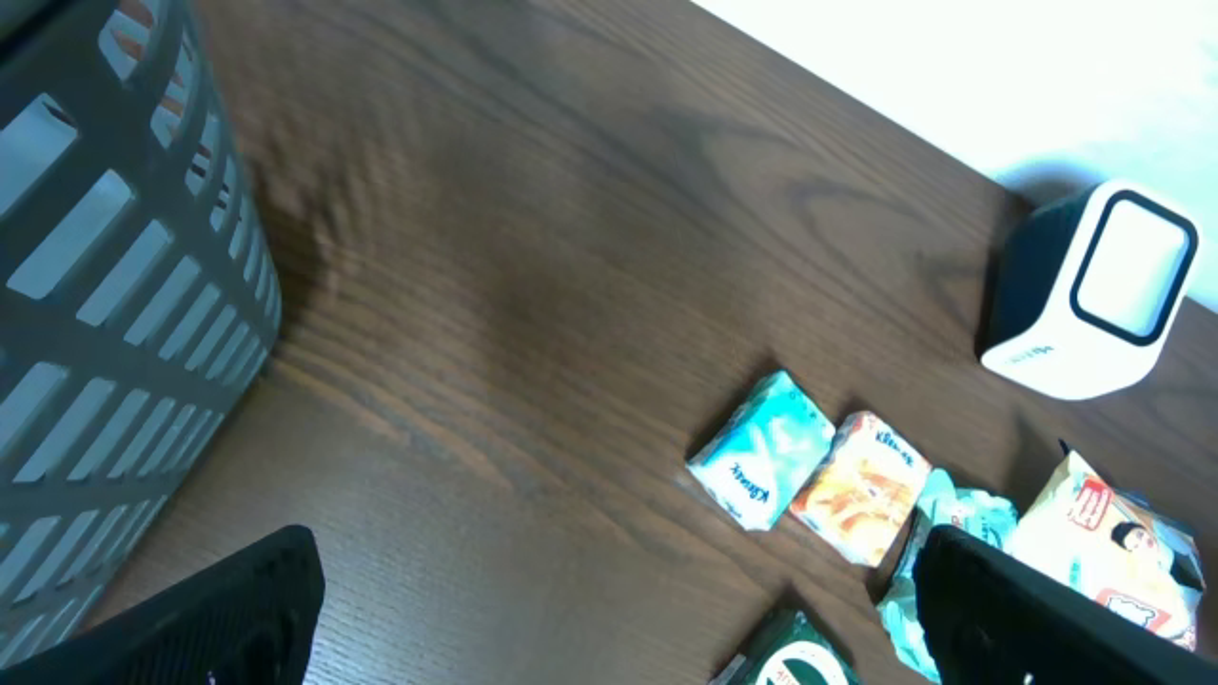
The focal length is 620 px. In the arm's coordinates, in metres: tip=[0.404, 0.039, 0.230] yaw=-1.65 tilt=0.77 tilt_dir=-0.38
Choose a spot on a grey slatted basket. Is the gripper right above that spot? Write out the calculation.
Grey slatted basket: at (141, 303)
Where the gripper would land: (477, 527)
Offset right in the image ~ -0.106 m
Offset up in the image ~ 0.060 m
Image right, in the arm's axes = (cos(yaw), sin(yaw)) = (cos(-1.65), sin(-1.65)) = (-0.079, -0.997)
Image up, in the arm's axes = (-sin(yaw), cos(yaw)) = (0.997, -0.079)
Move = offset right * image right + offset up * image up = -0.106 * (-0.079, -0.997) + 0.060 * (0.997, -0.079) = (0.068, 0.101) m
New position = tip + move = (0.404, 0.039) + (0.068, 0.101) = (0.472, 0.140) m
Length of the move = sqrt(0.068**2 + 0.101**2) = 0.122 m
Lined up (within 0.02 m)? 0.122 >= 0.02, so no
